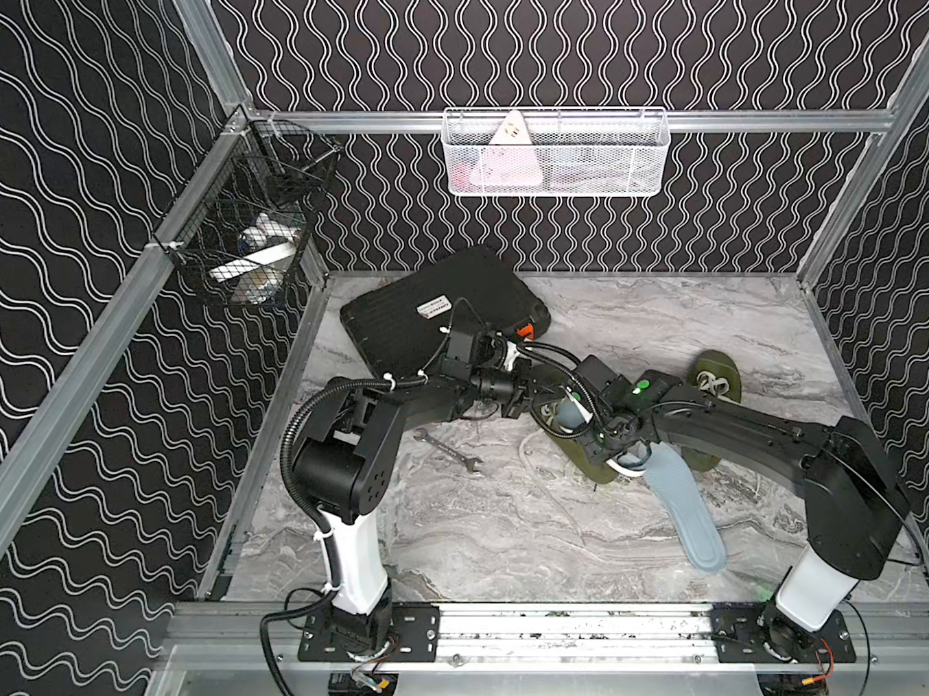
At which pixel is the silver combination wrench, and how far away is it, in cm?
(471, 461), 92.7 cm
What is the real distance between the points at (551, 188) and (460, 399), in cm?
42.3
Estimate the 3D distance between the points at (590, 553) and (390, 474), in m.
0.430
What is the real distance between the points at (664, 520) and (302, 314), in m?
0.917
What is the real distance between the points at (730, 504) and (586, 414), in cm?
37.5
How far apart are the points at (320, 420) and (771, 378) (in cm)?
87.2
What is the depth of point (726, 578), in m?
0.816
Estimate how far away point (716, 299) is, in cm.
118.8
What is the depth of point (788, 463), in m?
0.492
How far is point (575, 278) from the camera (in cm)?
123.1
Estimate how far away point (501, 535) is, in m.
0.856
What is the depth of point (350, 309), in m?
1.067
